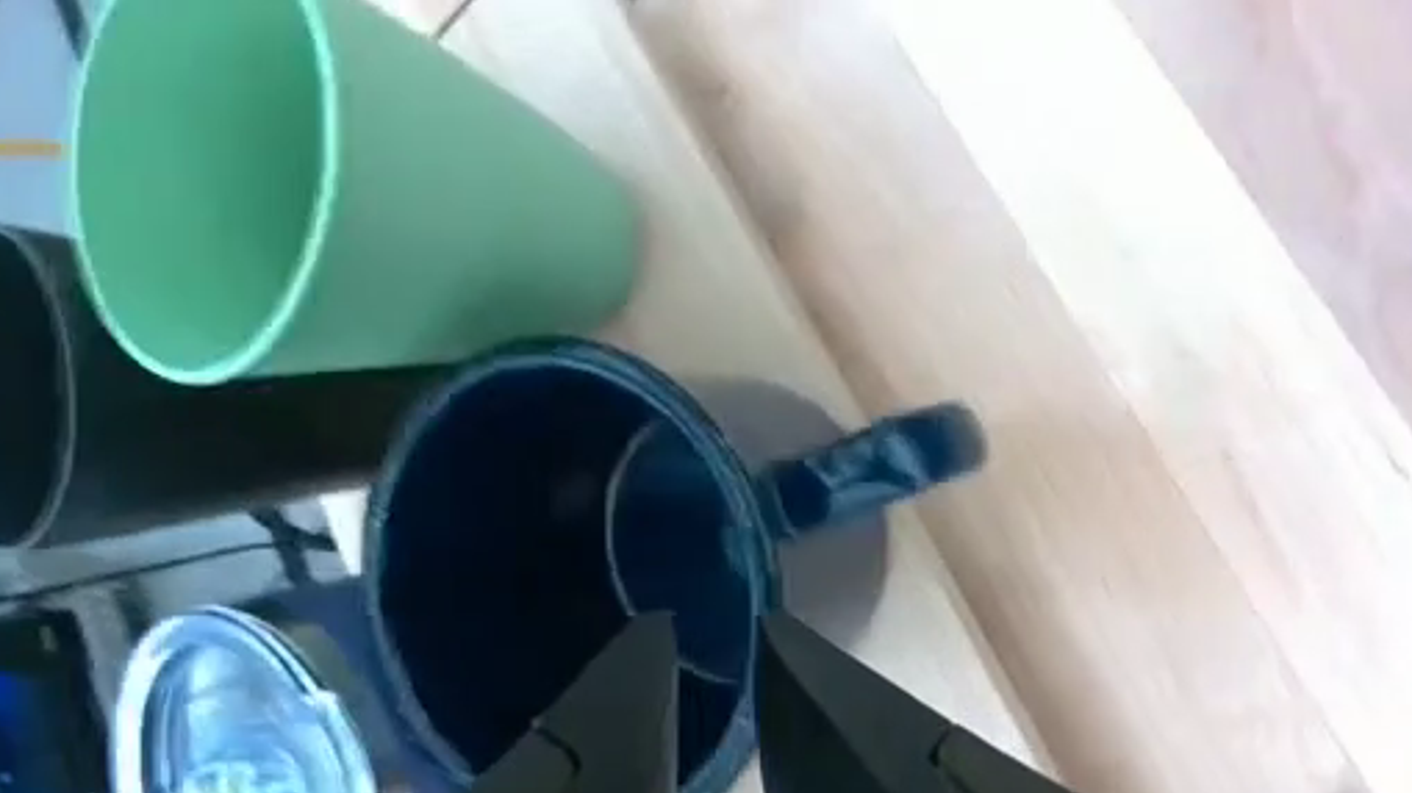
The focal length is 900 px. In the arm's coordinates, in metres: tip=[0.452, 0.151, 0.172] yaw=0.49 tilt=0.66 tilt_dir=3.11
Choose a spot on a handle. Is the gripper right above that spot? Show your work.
Handle: pixel (883, 464)
Going straight down, the gripper lands at: (1009, 551)
Gap right in the picture: about 0.002 m
Gap up in the picture: about 0.024 m
Picture right, in the arm's axes = (cos(yaw), sin(yaw)) = (cos(0.49), sin(0.49)) = (0.882, 0.471)
Picture up, in the arm's axes = (-sin(yaw), cos(yaw)) = (-0.471, 0.882)
Move = gap right * picture right + gap up * picture up = 0.002 * (0.882, 0.471) + 0.024 * (-0.471, 0.882) = (-0.010, 0.022) m
New position = tip + move = (0.452, 0.151) + (-0.010, 0.022) = (0.442, 0.173) m
Distance to move = sqrt((-0.010)^2 + 0.022^2) = 0.024 m
Lined up (within 0.02 m)? 0.024 >= 0.02, so no
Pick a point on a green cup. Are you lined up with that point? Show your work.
Green cup: pixel (345, 214)
Going straight down, the gripper lands at: (1009, 551)
Gap right in the picture: about -0.077 m
Gap up in the picture: about 0.068 m
Picture right, in the arm's axes = (cos(yaw), sin(yaw)) = (cos(0.49), sin(0.49)) = (0.882, 0.471)
Picture up, in the arm's axes = (-sin(yaw), cos(yaw)) = (-0.471, 0.882)
Move = gap right * picture right + gap up * picture up = -0.077 * (0.882, 0.471) + 0.068 * (-0.471, 0.882) = (-0.100, 0.024) m
New position = tip + move = (0.452, 0.151) + (-0.100, 0.024) = (0.352, 0.175) m
Distance to move = sqrt((-0.100)^2 + 0.024^2) = 0.103 m
Lined up (within 0.02 m)? 0.103 >= 0.02, so no
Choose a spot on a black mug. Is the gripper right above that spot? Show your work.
Black mug: pixel (87, 450)
Going straight down, the gripper lands at: (1009, 551)
Gap right in the picture: about -0.153 m
Gap up in the picture: about 0.028 m
Picture right, in the arm's axes = (cos(yaw), sin(yaw)) = (cos(0.49), sin(0.49)) = (0.882, 0.471)
Picture up, in the arm's axes = (-sin(yaw), cos(yaw)) = (-0.471, 0.882)
Move = gap right * picture right + gap up * picture up = -0.153 * (0.882, 0.471) + 0.028 * (-0.471, 0.882) = (-0.148, -0.047) m
New position = tip + move = (0.452, 0.151) + (-0.148, -0.047) = (0.304, 0.104) m
Distance to move = sqrt((-0.148)^2 + (-0.047)^2) = 0.155 m
Lined up (within 0.02 m)? 0.155 >= 0.02, so no
